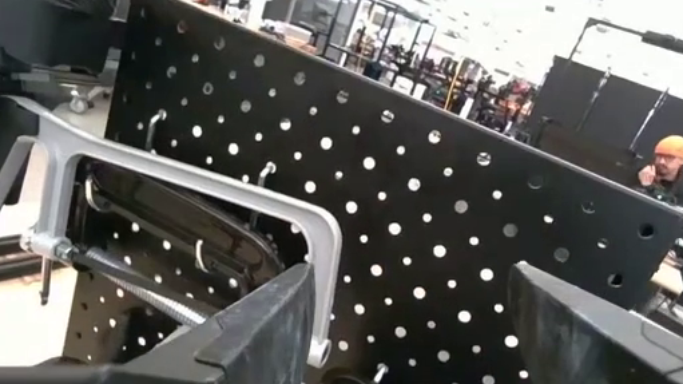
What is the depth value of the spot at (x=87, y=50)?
24.9 cm.
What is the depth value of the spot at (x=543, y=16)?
350.1 cm.
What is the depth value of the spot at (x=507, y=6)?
360.5 cm.
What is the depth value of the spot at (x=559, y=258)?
19.4 cm.
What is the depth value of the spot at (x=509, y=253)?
20.2 cm.
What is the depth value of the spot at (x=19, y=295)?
57.7 cm.
